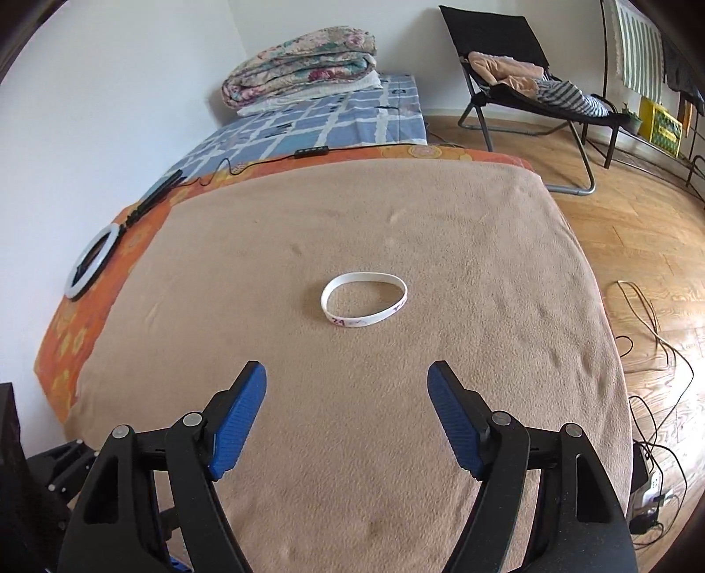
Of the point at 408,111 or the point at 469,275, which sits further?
the point at 408,111

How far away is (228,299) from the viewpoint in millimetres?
275

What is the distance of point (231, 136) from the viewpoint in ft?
2.679

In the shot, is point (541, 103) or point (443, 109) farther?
point (443, 109)

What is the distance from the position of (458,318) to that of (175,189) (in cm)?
71.5

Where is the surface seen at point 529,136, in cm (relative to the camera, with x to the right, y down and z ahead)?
(100.9, -86.2, 105.4)

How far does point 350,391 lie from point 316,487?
0.079 meters

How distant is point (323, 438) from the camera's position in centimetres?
17.6

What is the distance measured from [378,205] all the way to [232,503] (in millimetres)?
344

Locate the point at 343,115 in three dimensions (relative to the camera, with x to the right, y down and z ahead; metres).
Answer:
(-0.008, -0.525, 0.681)

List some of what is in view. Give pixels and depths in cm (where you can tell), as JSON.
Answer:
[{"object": "wristband", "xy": [364, 299], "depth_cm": 24.3}, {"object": "folded quilt", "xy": [304, 62], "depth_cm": 83.6}, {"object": "ring light", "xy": [90, 262]}, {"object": "black lounge chair", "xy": [503, 38]}]

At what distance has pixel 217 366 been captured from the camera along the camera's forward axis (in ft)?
0.746

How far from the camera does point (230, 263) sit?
31.1 cm

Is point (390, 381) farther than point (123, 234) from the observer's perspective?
No

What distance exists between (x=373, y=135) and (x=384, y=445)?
0.594m

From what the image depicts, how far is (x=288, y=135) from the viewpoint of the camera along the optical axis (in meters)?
0.662

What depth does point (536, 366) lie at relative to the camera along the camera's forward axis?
17.6cm

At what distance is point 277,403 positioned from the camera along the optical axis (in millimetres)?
198
